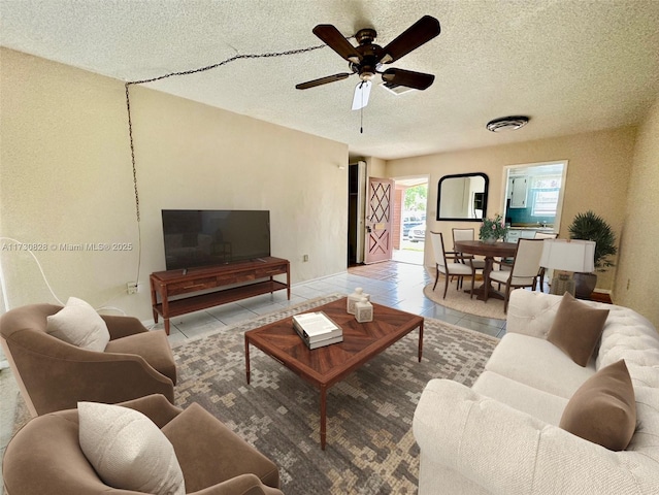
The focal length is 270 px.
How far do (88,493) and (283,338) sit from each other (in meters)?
1.45

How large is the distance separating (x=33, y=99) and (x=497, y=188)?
676cm

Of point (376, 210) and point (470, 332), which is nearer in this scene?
point (470, 332)

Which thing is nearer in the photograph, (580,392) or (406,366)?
(580,392)

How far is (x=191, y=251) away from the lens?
3.26m

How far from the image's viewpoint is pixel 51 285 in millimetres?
2617

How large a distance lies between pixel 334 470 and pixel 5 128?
3.62 meters

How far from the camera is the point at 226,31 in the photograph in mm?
2055

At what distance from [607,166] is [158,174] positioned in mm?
6541

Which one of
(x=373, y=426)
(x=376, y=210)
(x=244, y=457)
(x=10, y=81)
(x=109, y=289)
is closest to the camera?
(x=244, y=457)

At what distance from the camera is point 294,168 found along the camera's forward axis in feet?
15.1

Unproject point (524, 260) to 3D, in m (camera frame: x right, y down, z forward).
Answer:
(2.56, 0.17, 3.56)

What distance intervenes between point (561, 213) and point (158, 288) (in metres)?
6.36

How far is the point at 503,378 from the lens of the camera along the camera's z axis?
1.56m

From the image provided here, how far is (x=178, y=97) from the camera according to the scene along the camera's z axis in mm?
3253

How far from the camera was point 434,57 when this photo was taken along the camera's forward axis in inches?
92.6

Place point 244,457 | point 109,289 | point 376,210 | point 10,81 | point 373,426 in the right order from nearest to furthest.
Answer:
1. point 244,457
2. point 373,426
3. point 10,81
4. point 109,289
5. point 376,210

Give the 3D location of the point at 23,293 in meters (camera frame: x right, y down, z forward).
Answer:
(-2.79, 0.42, 2.49)

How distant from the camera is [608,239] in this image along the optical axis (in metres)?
4.02

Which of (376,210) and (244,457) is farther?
(376,210)

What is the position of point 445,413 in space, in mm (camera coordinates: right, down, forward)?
(388, 555, 912)

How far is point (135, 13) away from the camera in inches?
73.4

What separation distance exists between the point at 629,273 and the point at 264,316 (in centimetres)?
475
